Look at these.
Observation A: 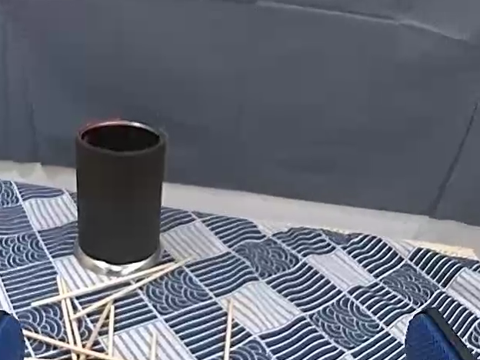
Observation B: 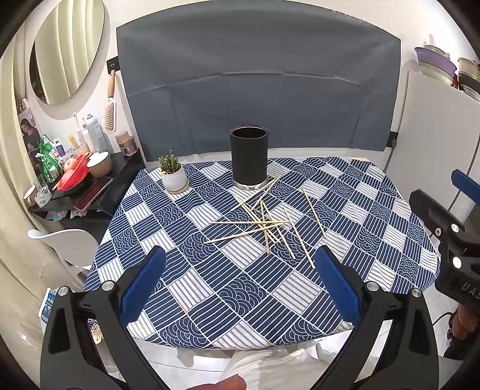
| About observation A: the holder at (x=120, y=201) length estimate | 18.8 cm |
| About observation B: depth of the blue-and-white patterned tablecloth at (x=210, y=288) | 32.8 cm |
